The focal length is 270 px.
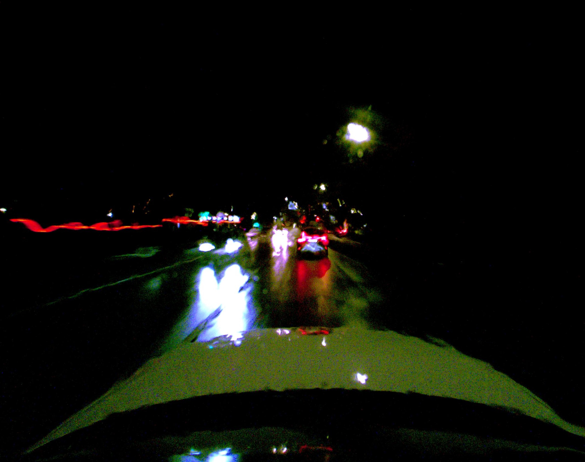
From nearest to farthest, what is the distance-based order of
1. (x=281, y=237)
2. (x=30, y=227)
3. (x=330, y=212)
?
1. (x=30, y=227)
2. (x=330, y=212)
3. (x=281, y=237)

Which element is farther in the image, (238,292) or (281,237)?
(281,237)

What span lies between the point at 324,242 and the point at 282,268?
403cm

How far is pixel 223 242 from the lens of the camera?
13.3m

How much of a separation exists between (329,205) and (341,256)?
2510cm

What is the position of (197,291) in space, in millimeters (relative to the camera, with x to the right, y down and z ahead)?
(-2320, 1471, 6754)

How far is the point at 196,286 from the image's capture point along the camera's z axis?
731cm

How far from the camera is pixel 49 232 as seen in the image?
12.8 meters

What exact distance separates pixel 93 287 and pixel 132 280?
1.22 metres

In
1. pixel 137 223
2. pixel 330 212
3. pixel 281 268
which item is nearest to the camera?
pixel 281 268

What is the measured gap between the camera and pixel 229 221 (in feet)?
223

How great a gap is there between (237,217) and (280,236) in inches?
1138

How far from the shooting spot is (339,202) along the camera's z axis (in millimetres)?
26615

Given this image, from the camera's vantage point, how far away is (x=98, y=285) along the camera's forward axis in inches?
290

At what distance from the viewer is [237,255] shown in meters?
13.7

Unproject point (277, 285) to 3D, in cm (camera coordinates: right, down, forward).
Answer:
(-40, 144, 725)

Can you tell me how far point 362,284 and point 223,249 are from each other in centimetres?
806

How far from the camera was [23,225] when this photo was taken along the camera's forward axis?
35.8ft

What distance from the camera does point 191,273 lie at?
943 cm

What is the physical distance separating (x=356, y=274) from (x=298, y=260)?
17.0 ft

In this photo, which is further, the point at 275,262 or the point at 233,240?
the point at 233,240

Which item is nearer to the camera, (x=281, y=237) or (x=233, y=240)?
(x=233, y=240)

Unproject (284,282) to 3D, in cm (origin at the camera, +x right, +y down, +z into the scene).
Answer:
(-20, 142, 750)
